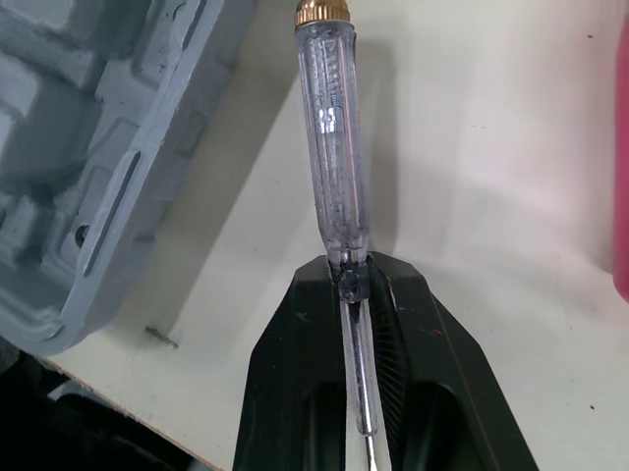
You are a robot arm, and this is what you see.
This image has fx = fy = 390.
Say whether point [215, 421] is located less than 200 mm from the camera that shot this. Reply YES or NO. -> YES
What is the depth value of point [571, 375] in mm? Use a full sentence. -> The depth at point [571, 375] is 92 mm.
Give an estimate of the distance between point [339, 209] and point [429, 330]. (Unit: mm) Use a full sentence. -> Between point [339, 209] and point [429, 330], the distance is 36 mm.
From point [521, 243], how far is point [215, 421] in mm? Use a full sentence. -> As the crow flies, point [521, 243] to point [215, 421] is 96 mm.
For this image, determine the depth of point [473, 267]. (Unit: mm) Use a full sentence. -> The distance from the camera to point [473, 267] is 95 mm.
I'm trying to tell which is farther from the camera, point [429, 330] or point [521, 243]. Use a full sentence. -> Looking at point [429, 330] and point [521, 243], the one further back is point [521, 243].
